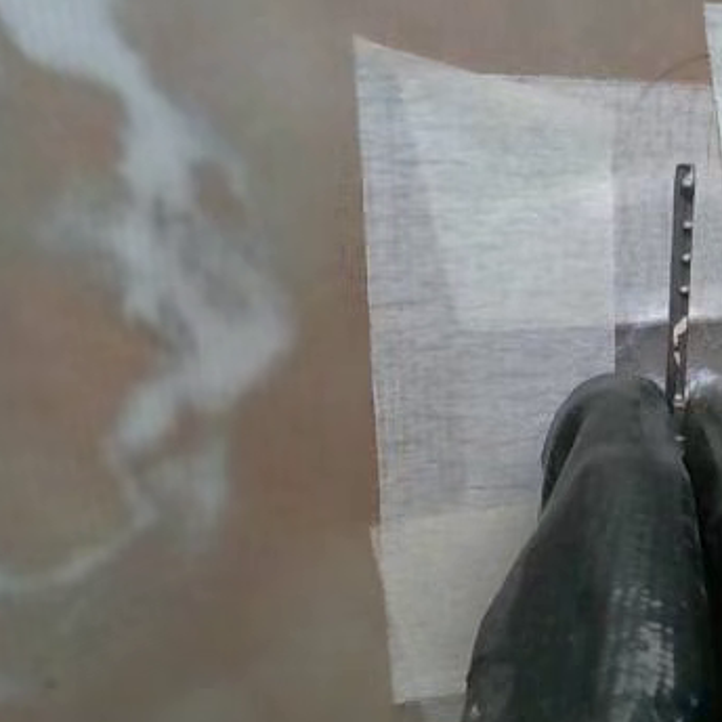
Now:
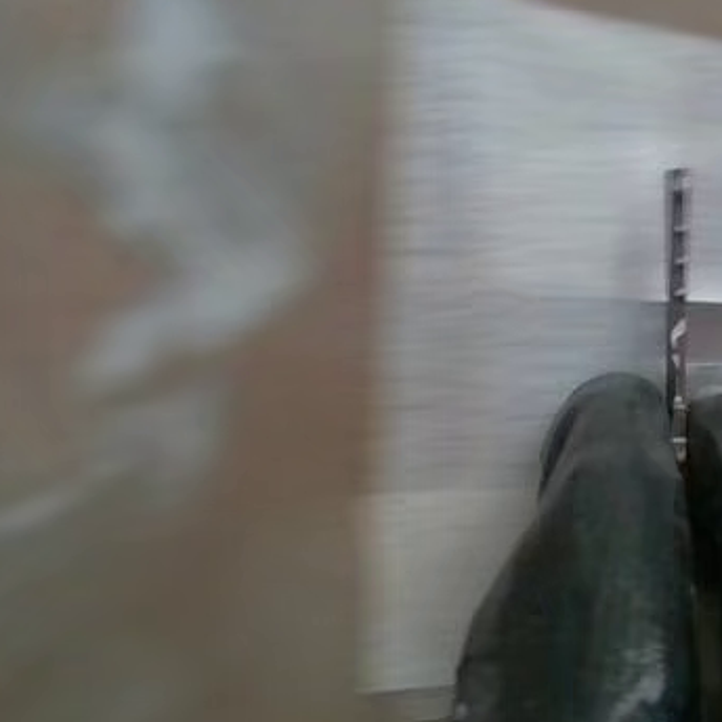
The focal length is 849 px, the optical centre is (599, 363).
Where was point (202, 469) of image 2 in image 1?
[222, 516]
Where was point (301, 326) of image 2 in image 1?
[295, 382]
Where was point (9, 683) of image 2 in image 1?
[74, 718]
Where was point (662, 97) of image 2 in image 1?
[602, 140]
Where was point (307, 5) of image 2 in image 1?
[270, 101]
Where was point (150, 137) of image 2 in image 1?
[147, 233]
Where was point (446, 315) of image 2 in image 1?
[424, 359]
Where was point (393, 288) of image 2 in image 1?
[374, 340]
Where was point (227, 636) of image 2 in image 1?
[260, 664]
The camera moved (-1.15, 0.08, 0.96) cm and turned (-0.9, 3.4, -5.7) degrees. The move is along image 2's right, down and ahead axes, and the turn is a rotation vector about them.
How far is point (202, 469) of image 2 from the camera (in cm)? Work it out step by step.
In image 1: (222, 516)
Lens distortion: small
Without the rotation = (222, 516) rotated by (0.9, -3.4, 5.7) degrees = (148, 465)
Disparity in x = 148 − 202 = -54 px
Pixels from centre = 148 − 599 = -451 px
Depth = (focal length × move right − pixels from centre × move ahead) / disparity = (849 × (-1.15) − (-451) × 0.96) / (-54) = (-976.35 − (-432.96)) / (-54) = -543.39 / (-54) = 10.1 cm
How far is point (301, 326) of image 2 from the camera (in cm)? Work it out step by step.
In image 1: (295, 382)
Lens distortion: small
Without the rotation = (295, 382) rotated by (0.9, -3.4, 5.7) degrees = (237, 335)
Disparity in x = 237 − 301 = -64 px
Pixels from centre = 237 − 599 = -362 px
Depth = (focal length × move right − pixels from centre × move ahead) / disparity = (849 × (-1.15) − (-362) × 0.96) / (-64) = (-976.35 − (-347.52)) / (-64) = -628.83 / (-64) = 9.8 cm
